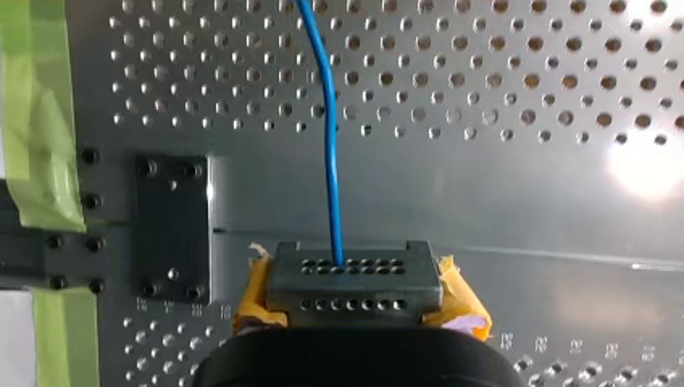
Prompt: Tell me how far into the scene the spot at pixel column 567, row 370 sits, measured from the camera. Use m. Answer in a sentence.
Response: Looking through the camera, the spot at pixel column 567, row 370 is about 0.293 m away.

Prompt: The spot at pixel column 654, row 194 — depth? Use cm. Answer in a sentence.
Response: Measured from the camera, the spot at pixel column 654, row 194 is 26.9 cm away.

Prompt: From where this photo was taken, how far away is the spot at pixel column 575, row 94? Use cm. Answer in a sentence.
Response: The spot at pixel column 575, row 94 has a depth from the camera of 26.7 cm.

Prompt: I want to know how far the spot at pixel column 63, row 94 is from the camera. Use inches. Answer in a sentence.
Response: The spot at pixel column 63, row 94 appears at a camera distance of 12.4 in.

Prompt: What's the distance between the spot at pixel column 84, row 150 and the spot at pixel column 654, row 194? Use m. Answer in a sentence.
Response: distance from the spot at pixel column 84, row 150 to the spot at pixel column 654, row 194 is roughly 0.346 m

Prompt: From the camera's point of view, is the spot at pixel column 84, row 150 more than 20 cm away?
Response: Yes.

